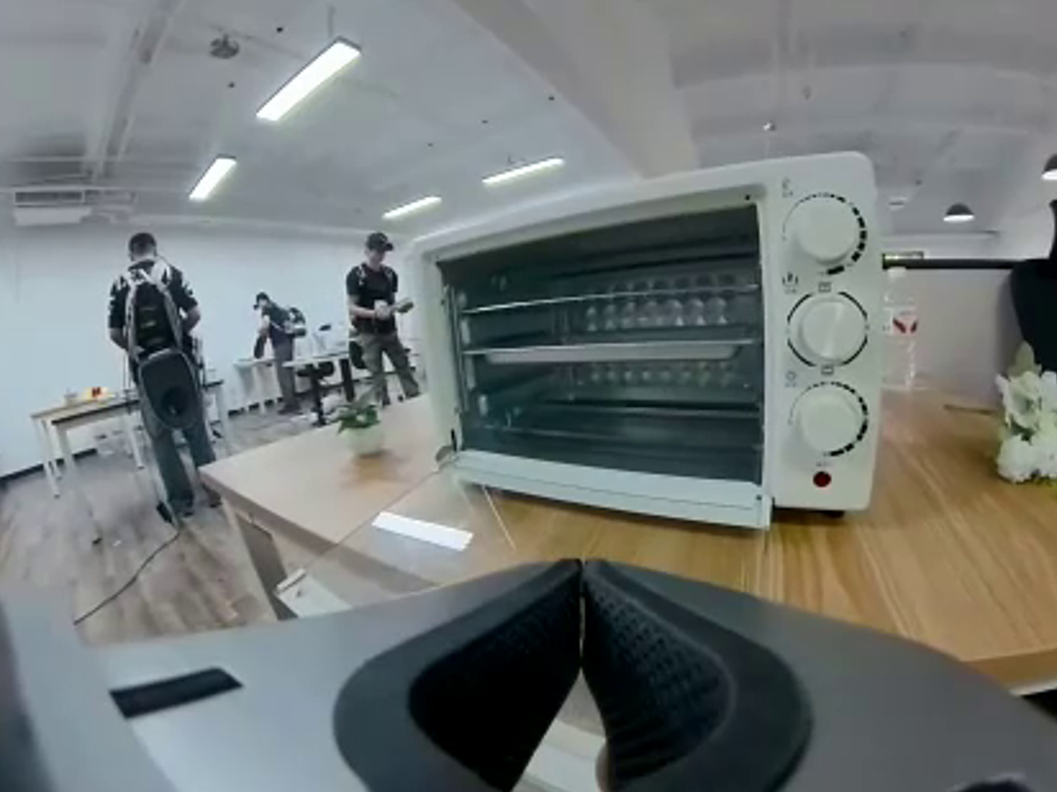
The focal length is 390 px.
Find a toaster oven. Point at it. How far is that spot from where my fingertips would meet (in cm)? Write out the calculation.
Where the fingertips would meet: pixel (562, 558), depth ≈ 10.7 cm
Toaster oven: pixel (668, 344), depth ≈ 31.4 cm
Forward = object depth - fingertip depth = 31.4 - 10.7 = 20.7 cm
Right of the fingertips ≈ 7.4 cm
Down from the fingertips ≈ -7.9 cm
Distance = √(forward² + right² + down²) = √(20.7² + 7.4² + (-7.9)²) = 23.4 cm
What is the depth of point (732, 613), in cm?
7.6
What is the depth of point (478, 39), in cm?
282.6
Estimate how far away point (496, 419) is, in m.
0.468
